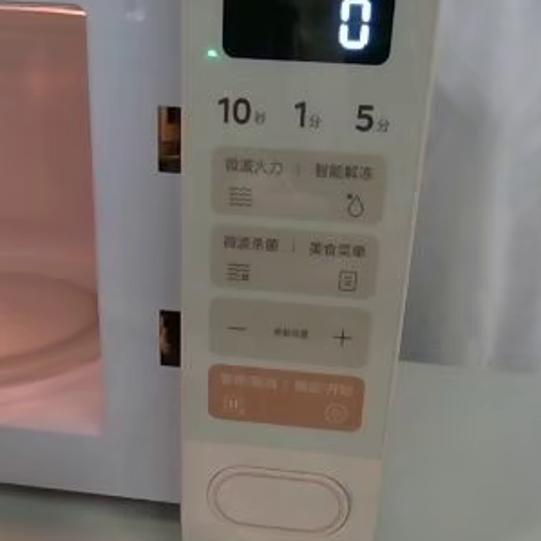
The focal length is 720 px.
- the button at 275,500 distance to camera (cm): 28.9
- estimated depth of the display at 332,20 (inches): 8.6
